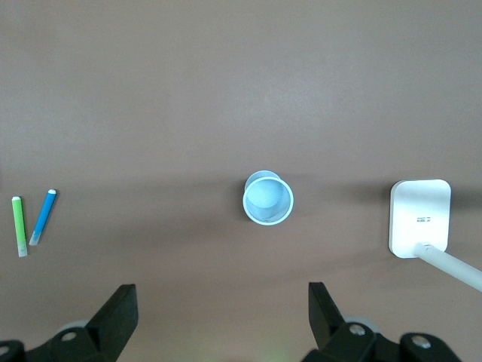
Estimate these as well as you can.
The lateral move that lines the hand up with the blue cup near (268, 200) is 0.067 m right.
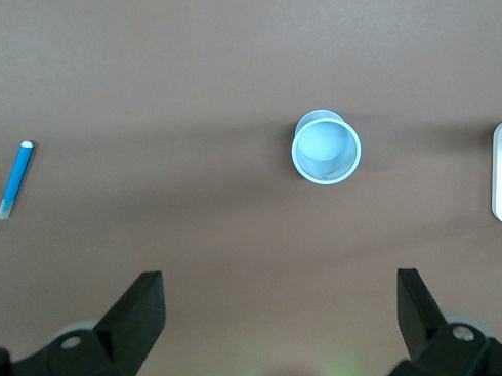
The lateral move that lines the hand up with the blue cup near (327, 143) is 0.044 m right.
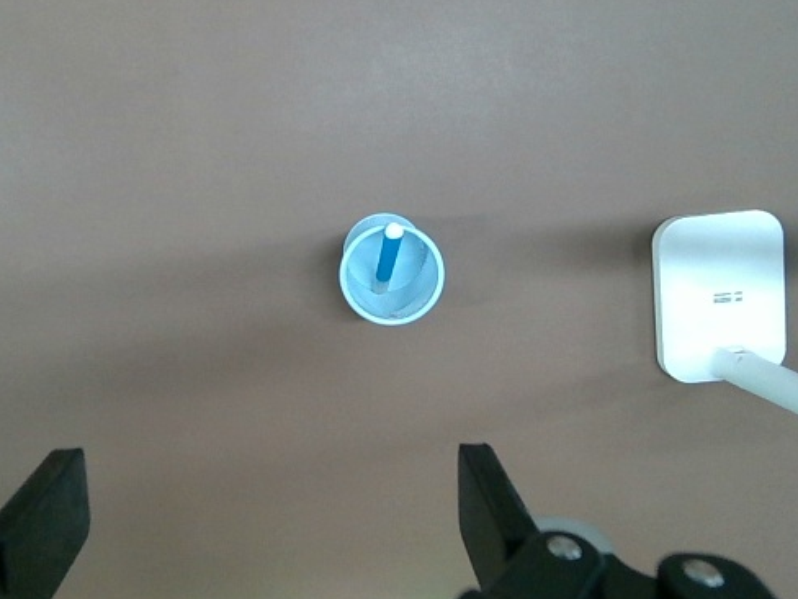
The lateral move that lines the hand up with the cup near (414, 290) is 0.108 m right.
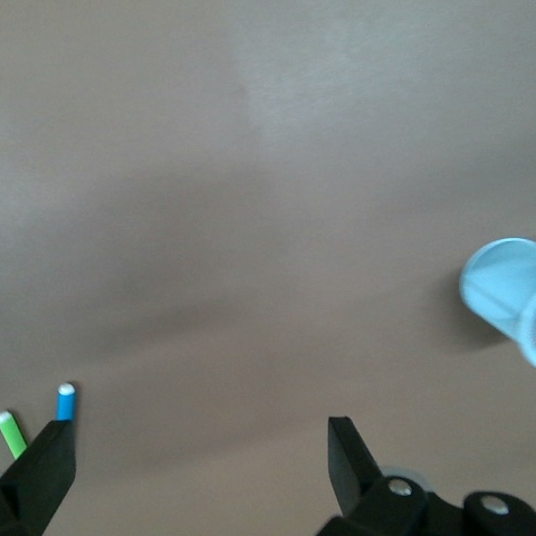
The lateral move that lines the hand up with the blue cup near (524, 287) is 0.241 m right.
